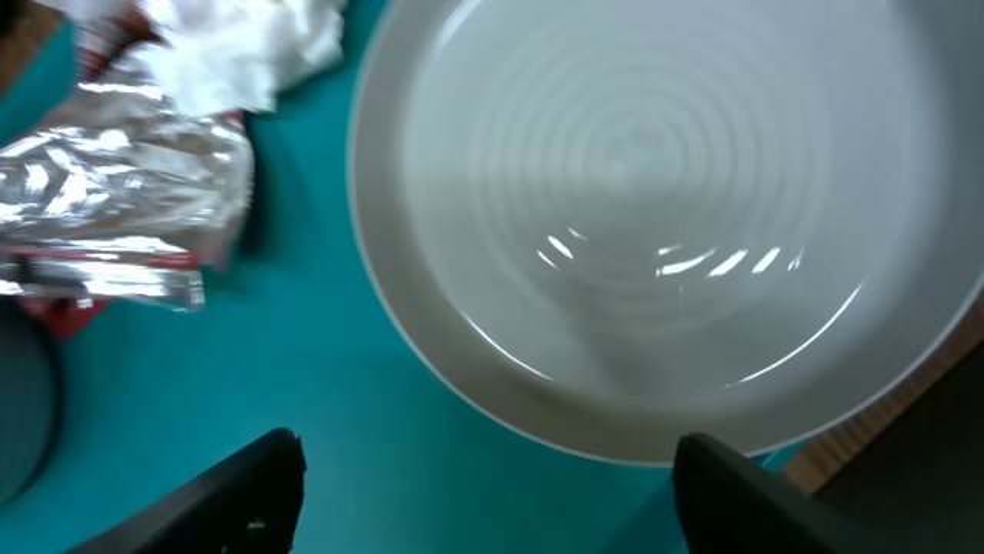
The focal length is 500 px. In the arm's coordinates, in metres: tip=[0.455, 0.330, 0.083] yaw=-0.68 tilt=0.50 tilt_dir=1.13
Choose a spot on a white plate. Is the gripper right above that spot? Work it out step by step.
White plate: at (668, 179)
Where the gripper would land: (516, 391)
Offset right in the image ≈ 0.050 m
Offset up in the image ≈ 0.071 m
Image right, in the arm's axes = (cos(yaw), sin(yaw)) = (cos(-0.68), sin(-0.68)) = (0.778, -0.629)
Image up, in the arm's axes = (-sin(yaw), cos(yaw)) = (0.629, 0.778)
Move = offset right × image right + offset up × image up = 0.050 × (0.778, -0.629) + 0.071 × (0.629, 0.778) = (0.084, 0.024) m
New position = tip + move = (0.455, 0.330) + (0.084, 0.024) = (0.539, 0.354) m
Distance to move = √(0.084² + 0.024²) = 0.087 m
Lined up (within 0.02 m)? 0.087 ≥ 0.02, so no
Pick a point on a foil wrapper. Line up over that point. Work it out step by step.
Foil wrapper: at (128, 176)
Where the gripper would land: (516, 391)
Offset right in the image ≈ -0.137 m
Offset up in the image ≈ 0.074 m
Image right, in the arm's axes = (cos(yaw), sin(yaw)) = (cos(-0.68), sin(-0.68)) = (0.778, -0.629)
Image up, in the arm's axes = (-sin(yaw), cos(yaw)) = (0.629, 0.778)
Move = offset right × image right + offset up × image up = -0.137 × (0.778, -0.629) + 0.074 × (0.629, 0.778) = (-0.060, 0.144) m
New position = tip + move = (0.455, 0.330) + (-0.060, 0.144) = (0.395, 0.474) m
Distance to move = √((-0.060)² + 0.144²) = 0.156 m
Lined up already (within 0.02 m)? 0.156 ≥ 0.02, so no
